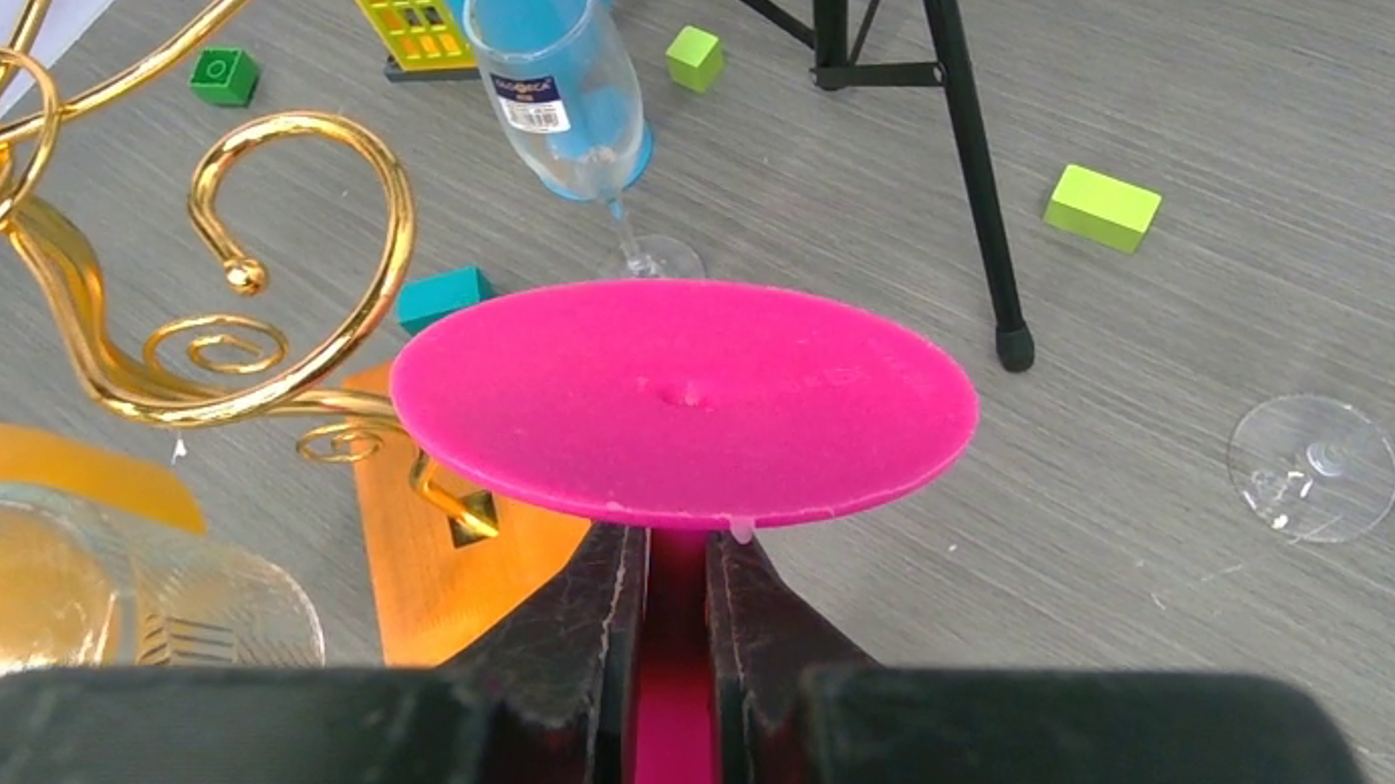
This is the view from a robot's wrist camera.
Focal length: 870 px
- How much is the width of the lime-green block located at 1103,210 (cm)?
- That'd be about 3.2 centimeters.
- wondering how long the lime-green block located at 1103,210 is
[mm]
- around 49 millimeters
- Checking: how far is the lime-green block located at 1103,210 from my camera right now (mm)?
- That's 451 millimeters.
